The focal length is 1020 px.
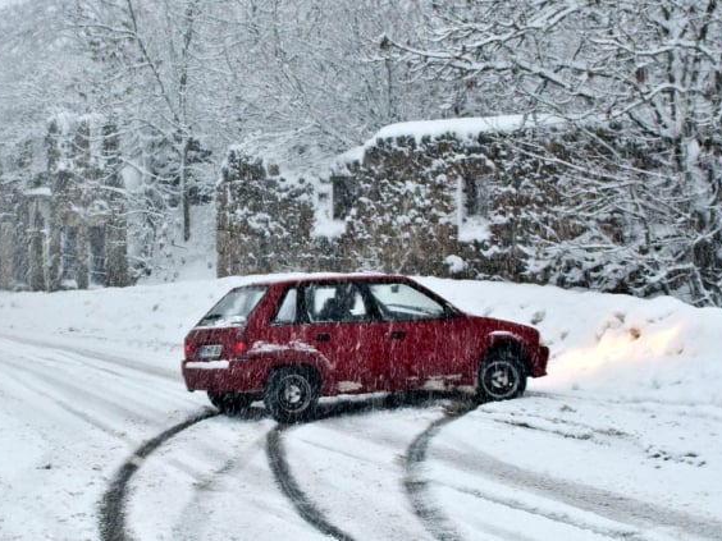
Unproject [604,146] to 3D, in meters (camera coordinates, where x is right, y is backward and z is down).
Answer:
(3.73, -16.61, -1.93)

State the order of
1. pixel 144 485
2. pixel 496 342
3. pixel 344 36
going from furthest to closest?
pixel 344 36 > pixel 496 342 > pixel 144 485

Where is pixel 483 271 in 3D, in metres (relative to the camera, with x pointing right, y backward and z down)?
(2.13, -18.67, 0.02)

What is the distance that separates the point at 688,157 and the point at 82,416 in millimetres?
9740

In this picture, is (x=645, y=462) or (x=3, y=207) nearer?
(x=645, y=462)

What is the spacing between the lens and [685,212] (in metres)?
15.8

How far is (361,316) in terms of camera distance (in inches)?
414

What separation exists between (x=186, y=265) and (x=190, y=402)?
18545mm

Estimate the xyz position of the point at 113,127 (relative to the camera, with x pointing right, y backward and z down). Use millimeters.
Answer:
(-7538, -30437, -4397)

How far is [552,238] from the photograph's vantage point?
57.4 feet

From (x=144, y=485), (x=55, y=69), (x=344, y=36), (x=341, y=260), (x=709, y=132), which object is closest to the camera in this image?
(x=144, y=485)

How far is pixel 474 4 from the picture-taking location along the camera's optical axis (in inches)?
648

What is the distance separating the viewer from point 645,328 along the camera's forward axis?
12626 mm

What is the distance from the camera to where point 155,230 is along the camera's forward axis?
2975cm

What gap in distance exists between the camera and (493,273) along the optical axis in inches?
729

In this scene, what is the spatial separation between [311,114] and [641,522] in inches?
819

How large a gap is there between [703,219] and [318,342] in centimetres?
798

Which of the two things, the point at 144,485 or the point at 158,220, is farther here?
the point at 158,220

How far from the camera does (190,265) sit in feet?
96.7

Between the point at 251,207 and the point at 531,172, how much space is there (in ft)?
29.4

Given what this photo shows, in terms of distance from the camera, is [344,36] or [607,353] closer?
[607,353]

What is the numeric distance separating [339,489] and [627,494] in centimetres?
189

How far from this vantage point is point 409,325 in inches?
421
